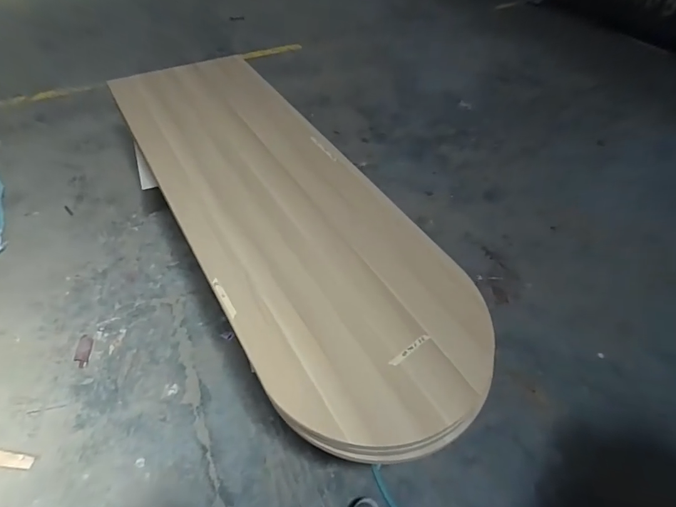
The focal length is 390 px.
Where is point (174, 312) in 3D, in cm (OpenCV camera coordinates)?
(-75.2, 27.2, 179.4)

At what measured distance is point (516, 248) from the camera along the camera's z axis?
7.246ft

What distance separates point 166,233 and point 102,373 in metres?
0.78

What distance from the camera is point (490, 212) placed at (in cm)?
230.5

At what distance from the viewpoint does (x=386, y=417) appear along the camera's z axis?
111.3 cm

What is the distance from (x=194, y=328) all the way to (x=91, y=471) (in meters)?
0.61

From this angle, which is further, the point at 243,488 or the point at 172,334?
the point at 172,334

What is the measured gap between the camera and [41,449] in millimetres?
1436

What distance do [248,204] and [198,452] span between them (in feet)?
3.12

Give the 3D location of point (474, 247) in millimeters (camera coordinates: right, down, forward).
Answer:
(739, -32, 2111)

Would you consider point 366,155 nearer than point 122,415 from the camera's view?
No

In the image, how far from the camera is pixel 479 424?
1.39m

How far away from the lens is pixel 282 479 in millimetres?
1335

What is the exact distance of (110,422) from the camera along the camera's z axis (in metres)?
1.49

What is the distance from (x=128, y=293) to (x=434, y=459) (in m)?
1.52

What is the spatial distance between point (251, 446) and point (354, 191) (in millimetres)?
1076

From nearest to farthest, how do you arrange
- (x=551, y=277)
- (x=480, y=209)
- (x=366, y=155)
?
(x=551, y=277)
(x=480, y=209)
(x=366, y=155)

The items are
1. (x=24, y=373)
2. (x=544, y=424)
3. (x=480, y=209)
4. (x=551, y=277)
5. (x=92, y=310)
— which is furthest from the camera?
(x=480, y=209)

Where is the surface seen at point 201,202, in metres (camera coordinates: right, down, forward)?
(-0.557, -0.208, 1.591)

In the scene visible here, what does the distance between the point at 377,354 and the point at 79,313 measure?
1528mm

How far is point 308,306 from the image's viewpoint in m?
1.32

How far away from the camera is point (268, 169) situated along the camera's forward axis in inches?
70.77

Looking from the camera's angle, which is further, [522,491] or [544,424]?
[544,424]
